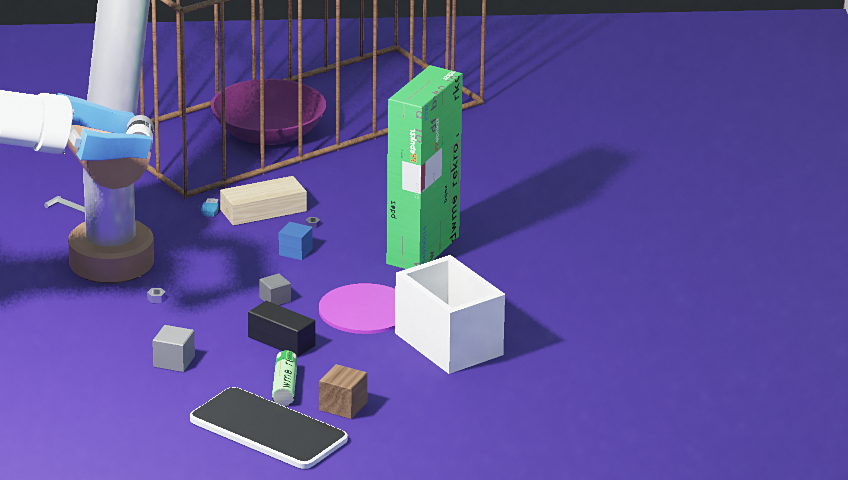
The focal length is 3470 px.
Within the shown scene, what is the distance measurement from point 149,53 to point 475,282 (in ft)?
2.41

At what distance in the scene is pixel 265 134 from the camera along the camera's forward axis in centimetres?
374.4

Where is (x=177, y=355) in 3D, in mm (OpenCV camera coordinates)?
(-239, 112, 3360)

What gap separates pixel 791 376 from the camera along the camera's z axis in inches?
132.96

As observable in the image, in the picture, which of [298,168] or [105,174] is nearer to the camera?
[105,174]

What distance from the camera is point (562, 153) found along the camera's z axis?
3780 mm

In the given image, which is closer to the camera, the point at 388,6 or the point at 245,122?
the point at 245,122

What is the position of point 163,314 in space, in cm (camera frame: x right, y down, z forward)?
(-26.0, 7.4, 346.5)

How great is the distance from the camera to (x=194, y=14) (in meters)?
5.62

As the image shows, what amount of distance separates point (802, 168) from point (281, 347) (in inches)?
26.72

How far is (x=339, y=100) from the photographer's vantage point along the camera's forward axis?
3749mm

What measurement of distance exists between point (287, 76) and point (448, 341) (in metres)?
0.67

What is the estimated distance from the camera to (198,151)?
148.49 inches

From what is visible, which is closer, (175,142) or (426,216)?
(426,216)

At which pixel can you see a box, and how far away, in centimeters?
[424, 167], 349.3 centimeters

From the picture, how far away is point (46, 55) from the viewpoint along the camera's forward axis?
3973 mm

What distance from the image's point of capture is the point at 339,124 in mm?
3763

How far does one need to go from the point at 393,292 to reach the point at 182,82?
1.074 feet
